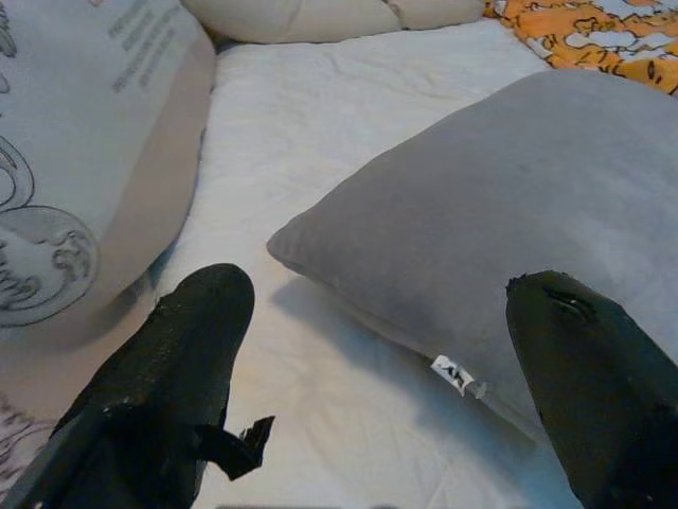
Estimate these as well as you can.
Which is the far one, the small white tag near (x=458, y=376) or the point at (x=369, y=461)? -> The point at (x=369, y=461).
If you measured from the camera, how much farther would the point at (x=271, y=57) be than the point at (x=636, y=257) in mm? -> 614 mm.
what is distance between the small white tag near (x=458, y=376) and the point at (x=376, y=475)
In mm, please. -> 89 mm.
Find the depth of the point at (x=13, y=197). In mm, please. -> 275 mm.
What depth would a depth sensor at the camera report for the point at (x=376, y=475) in mm? -> 270 mm.
Estimate how far from the lens the point at (x=48, y=405) is. In mm, please. -> 258 mm.
how far away is the point at (x=36, y=195) from the camera in this shot
In mm, please. -> 292 mm.
